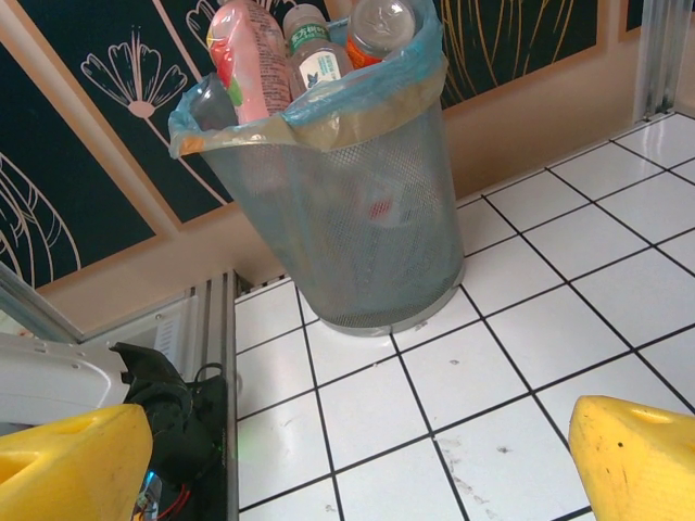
estimated 3D distance, point <122, 197> to the bin @ <369, 228>:
16 in
estimated 3D distance, point <660, 284> to point <241, 424>:
18 in
distance camera to the bin @ <369, 228>:
16 in
point <319, 218> camera range:
15 in
distance camera to point <521, 48>:
23 in
which nearer point <264, 224> or point <122, 197>:
point <264, 224>
camera-to-point <228, 271> distance:
28 in
